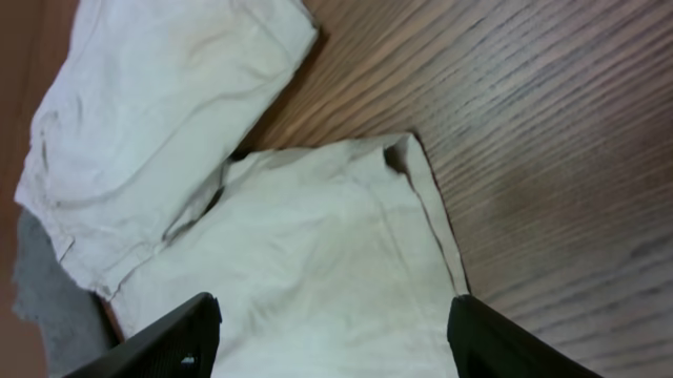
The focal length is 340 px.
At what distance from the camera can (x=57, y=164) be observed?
0.453 m

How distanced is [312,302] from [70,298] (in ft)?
1.784

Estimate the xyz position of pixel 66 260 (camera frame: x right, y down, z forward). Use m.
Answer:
(-0.405, 0.111, 0.512)

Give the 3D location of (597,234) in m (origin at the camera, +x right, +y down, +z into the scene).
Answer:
(0.131, 0.023, 0.167)

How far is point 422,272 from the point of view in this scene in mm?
224

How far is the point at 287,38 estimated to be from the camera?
0.241 metres

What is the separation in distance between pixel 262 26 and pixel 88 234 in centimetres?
39.6

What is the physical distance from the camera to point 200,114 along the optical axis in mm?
298

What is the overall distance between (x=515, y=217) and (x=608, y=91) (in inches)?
2.87

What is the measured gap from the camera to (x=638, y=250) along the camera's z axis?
160mm

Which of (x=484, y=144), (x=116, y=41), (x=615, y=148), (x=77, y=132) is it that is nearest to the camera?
(x=615, y=148)

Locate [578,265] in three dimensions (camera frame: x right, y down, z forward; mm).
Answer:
(127, 40, 174)

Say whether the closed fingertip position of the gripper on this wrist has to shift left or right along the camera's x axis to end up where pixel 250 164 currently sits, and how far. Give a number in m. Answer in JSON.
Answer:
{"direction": "left", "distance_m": 0.069}

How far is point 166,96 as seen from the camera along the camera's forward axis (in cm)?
32.6

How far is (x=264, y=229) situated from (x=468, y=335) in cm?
23.5

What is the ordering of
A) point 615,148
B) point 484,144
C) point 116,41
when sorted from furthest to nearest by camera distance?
1. point 116,41
2. point 484,144
3. point 615,148

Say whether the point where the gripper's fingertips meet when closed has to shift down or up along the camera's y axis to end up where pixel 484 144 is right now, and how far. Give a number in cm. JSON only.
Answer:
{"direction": "up", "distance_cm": 5.9}

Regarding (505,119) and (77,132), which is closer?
(505,119)

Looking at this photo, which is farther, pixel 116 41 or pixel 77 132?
pixel 77 132

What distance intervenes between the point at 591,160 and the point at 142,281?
49.3 centimetres

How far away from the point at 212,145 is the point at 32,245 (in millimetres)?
566

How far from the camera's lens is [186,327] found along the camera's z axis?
0.245 ft

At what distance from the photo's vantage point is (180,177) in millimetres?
325

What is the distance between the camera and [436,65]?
0.629ft

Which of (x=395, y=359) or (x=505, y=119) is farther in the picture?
(x=395, y=359)

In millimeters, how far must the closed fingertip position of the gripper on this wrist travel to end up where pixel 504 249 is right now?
138

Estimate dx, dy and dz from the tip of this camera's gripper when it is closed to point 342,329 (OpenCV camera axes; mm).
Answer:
(7, 79, 179)
